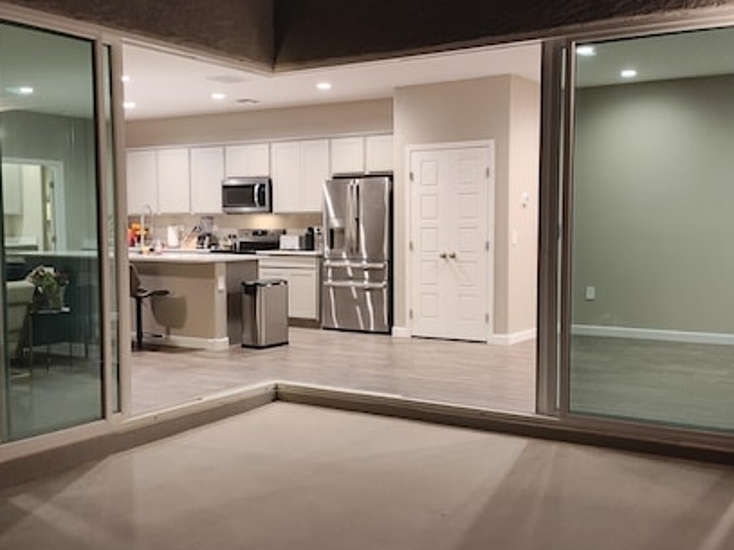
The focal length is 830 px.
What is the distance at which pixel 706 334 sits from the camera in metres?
4.35

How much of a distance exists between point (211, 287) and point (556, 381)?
13.3ft

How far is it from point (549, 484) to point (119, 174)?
108 inches

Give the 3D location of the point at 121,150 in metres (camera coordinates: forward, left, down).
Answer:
(4.49, 1.34, -0.68)

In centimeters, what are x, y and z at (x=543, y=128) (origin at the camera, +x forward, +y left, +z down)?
(469, -99, -82)

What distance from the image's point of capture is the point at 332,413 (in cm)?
536

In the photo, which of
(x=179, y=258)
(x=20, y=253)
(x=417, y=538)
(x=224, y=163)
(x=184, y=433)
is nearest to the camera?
(x=417, y=538)

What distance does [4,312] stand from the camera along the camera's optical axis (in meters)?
3.97

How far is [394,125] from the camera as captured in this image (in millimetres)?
8930

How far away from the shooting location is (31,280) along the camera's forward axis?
413cm

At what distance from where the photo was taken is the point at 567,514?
350 cm

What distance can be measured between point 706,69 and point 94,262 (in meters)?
3.45

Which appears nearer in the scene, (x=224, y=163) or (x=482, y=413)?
(x=482, y=413)

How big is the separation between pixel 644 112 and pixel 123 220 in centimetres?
299

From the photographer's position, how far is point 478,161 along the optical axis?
8292 millimetres

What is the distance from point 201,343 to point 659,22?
515 centimetres

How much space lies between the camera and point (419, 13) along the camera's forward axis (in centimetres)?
499

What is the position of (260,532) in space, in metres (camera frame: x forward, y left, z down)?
(3.27, 0.42, 1.03)

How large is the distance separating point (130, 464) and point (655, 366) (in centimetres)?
285

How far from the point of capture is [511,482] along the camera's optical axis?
3.94 meters

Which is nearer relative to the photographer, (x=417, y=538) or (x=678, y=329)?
(x=417, y=538)

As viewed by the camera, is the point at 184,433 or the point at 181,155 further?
the point at 181,155

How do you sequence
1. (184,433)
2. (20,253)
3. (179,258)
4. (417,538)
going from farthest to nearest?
(179,258) → (184,433) → (20,253) → (417,538)
